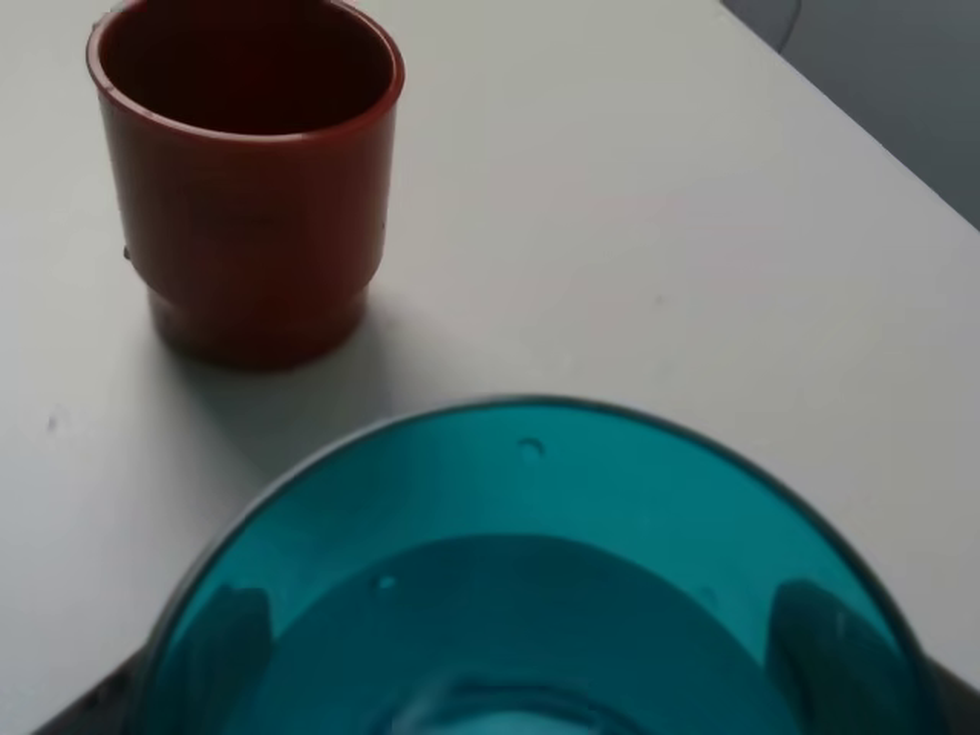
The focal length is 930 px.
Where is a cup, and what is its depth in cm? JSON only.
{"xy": [250, 107], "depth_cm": 29.6}
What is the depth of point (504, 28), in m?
0.439
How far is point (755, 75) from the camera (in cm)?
44.8
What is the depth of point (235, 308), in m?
0.268
